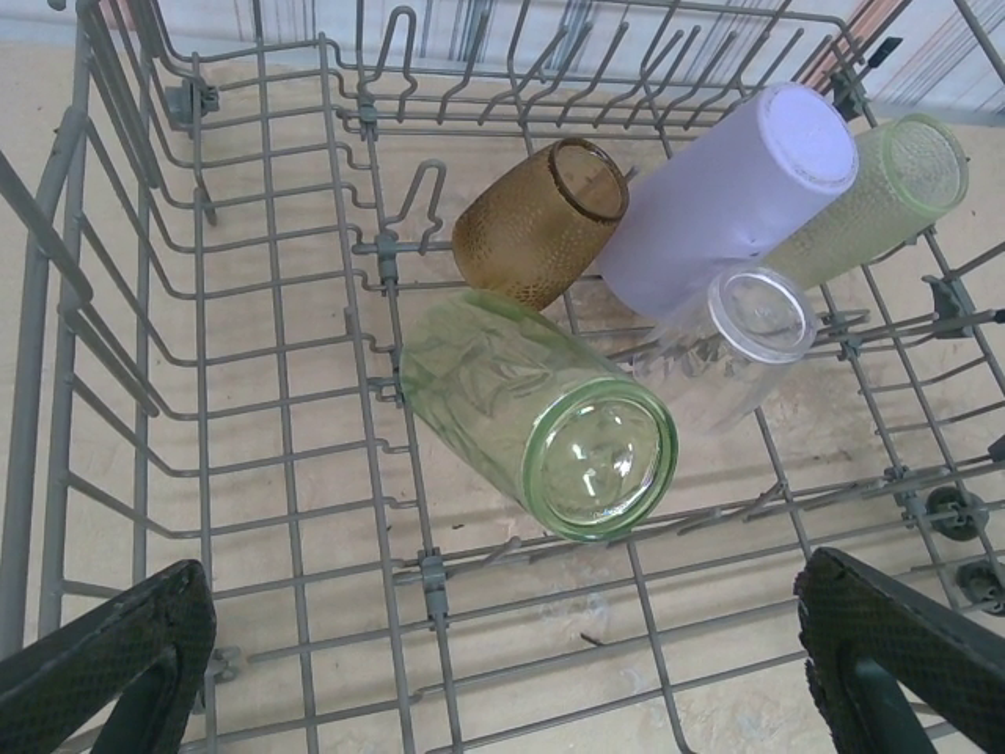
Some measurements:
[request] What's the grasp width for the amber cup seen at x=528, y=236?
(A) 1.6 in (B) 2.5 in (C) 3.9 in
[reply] B
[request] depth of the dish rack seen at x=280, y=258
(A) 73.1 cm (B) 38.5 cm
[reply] B
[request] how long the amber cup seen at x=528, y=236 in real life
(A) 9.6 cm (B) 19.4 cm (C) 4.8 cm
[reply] A
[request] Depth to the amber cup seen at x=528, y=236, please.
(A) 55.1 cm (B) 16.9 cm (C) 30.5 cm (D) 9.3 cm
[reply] C
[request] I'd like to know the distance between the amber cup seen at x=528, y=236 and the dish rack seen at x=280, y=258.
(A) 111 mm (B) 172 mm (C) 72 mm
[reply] B
